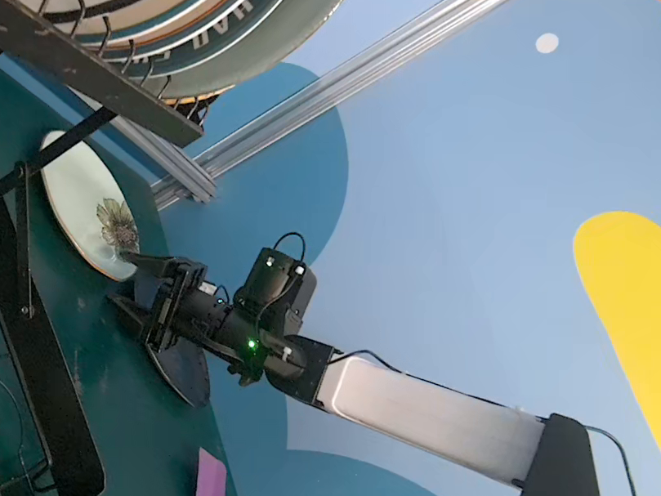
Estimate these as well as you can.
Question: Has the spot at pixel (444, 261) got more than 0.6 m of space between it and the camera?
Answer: yes

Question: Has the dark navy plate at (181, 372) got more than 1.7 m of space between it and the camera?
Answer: no

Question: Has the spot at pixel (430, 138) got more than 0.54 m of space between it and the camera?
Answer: yes

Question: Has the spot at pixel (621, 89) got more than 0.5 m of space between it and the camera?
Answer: yes

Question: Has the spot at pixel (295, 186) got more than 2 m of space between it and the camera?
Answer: no

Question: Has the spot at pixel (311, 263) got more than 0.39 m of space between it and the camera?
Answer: yes

